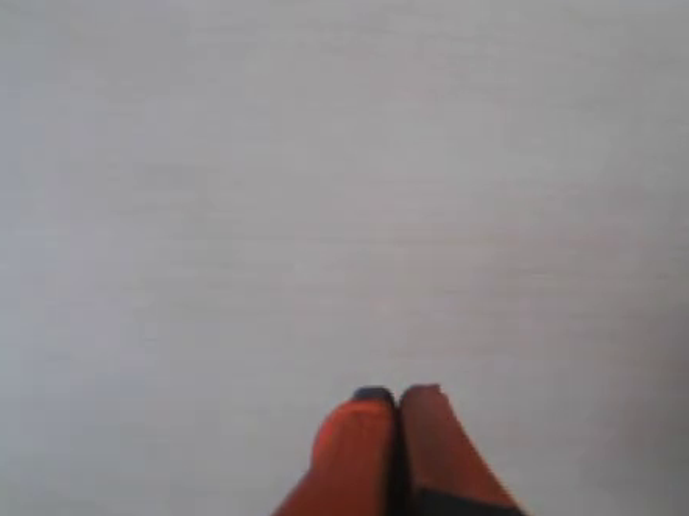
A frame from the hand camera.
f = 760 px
Q: how far away is the surface at (x=613, y=181) from the surface at (x=677, y=300)
(in mm)
A: 43 mm
Q: How far away from the viewer does the surface at (x=613, y=181) sit? (in mm)
A: 239 mm
Q: distance camera the surface at (x=677, y=300)
(in mm)
A: 240 mm
Q: Estimate the distance from the camera to the surface at (x=254, y=406). (in mm)
A: 238 mm
Q: How far is the surface at (x=449, y=30) from me, looking through this camera? (in mm)
A: 238 mm
